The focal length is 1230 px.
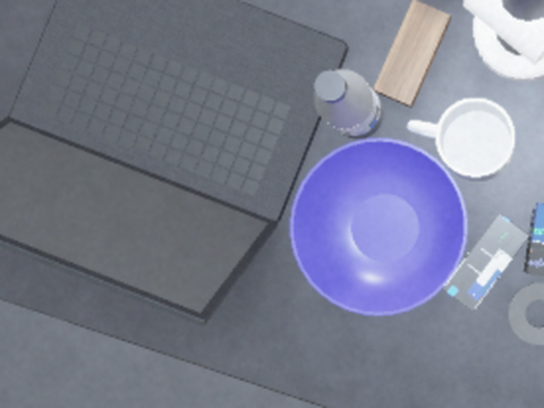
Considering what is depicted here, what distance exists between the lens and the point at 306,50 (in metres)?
1.438

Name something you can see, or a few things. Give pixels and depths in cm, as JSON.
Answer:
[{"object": "bowl", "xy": [379, 227], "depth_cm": 142.2}, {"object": "mug", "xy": [472, 138], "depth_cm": 140.6}, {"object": "bottle", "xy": [347, 103], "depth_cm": 125.6}, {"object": "laptop", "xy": [142, 136], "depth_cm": 146.9}]

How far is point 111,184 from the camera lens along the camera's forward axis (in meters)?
1.429

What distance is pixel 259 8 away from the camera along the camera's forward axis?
1451mm

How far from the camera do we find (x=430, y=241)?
1406mm

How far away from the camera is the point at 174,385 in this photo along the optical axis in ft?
7.380

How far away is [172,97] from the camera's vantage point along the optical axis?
1.464 m

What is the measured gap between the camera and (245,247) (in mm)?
1383

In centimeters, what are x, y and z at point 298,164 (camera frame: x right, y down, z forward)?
(3.1, -4.5, 143.4)

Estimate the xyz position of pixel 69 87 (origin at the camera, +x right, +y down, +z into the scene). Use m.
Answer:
(-0.227, -0.134, 1.487)

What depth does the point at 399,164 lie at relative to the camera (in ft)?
4.594
